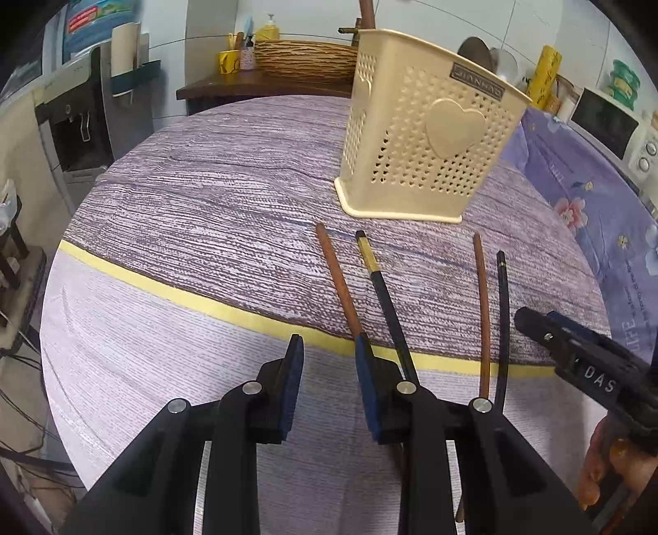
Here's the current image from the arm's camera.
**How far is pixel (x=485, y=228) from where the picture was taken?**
approximately 24.5 cm

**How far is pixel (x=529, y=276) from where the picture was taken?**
approximately 21.2 cm

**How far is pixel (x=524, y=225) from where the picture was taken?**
approximately 27.6 cm

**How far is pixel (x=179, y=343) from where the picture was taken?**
approximately 12.5 cm

